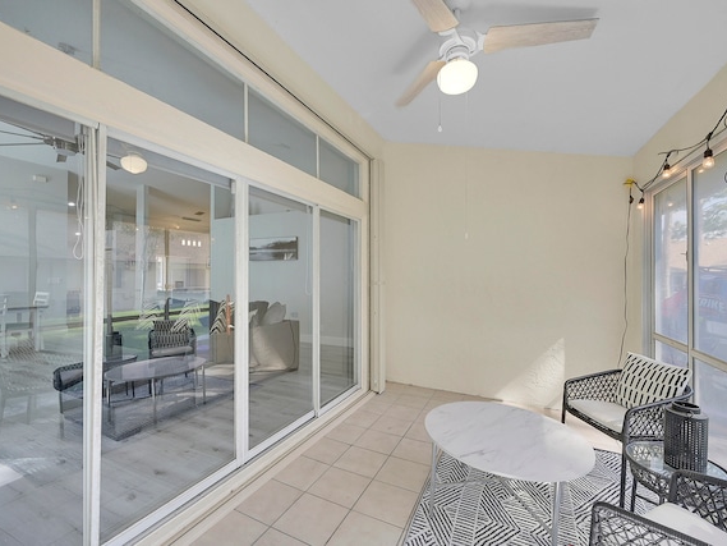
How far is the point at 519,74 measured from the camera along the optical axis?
2474 millimetres

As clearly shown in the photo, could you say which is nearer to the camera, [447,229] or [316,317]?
[316,317]

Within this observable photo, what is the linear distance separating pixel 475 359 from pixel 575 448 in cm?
212

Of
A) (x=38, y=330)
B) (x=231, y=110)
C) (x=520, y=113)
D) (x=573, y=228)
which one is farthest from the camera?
(x=573, y=228)

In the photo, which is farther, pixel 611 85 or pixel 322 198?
pixel 322 198

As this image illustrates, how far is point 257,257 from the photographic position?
2569mm

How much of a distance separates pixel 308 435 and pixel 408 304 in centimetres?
208

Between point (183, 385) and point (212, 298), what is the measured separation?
0.63 metres

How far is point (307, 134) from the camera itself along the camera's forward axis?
313 centimetres

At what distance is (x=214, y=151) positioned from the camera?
2088mm

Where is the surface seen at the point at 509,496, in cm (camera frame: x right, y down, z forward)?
(98, 150, 223)

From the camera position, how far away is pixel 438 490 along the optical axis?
2.28 m

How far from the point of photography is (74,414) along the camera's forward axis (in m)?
1.54

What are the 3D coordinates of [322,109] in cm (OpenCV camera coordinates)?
(-38, -152, 308)

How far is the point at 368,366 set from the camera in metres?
4.18

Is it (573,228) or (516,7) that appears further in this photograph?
(573,228)

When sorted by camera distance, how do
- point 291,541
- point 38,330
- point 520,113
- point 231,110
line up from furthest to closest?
point 520,113
point 231,110
point 291,541
point 38,330

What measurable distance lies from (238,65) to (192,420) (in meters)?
2.47

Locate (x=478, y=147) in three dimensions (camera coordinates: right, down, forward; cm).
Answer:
(138, -150, 397)

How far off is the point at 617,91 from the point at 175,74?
3.07m

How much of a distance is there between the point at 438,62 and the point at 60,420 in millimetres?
2752

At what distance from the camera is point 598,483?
2.40 m

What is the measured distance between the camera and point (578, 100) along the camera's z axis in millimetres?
2696
